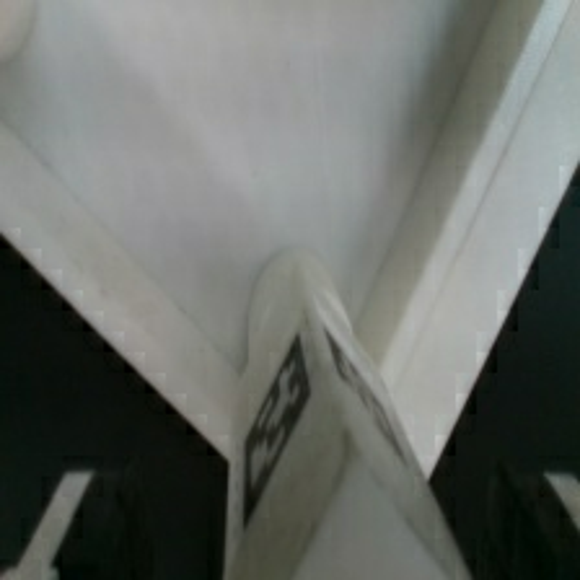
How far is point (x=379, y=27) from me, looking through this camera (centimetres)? From where the picture was taken, point (x=379, y=27) is about 13.5 cm away.
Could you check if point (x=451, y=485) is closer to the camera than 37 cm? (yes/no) yes
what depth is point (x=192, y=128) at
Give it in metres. Point (x=192, y=128) lies at roughly 0.135 m from the camera.
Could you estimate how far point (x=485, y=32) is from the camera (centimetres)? The z-distance from the camera to point (x=485, y=32) is 13.4 cm.
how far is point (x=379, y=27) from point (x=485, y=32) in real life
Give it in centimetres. In the real scene, point (x=485, y=32) and point (x=379, y=27) are separated by 3.5 cm, point to point.
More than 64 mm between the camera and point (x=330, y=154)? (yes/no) yes
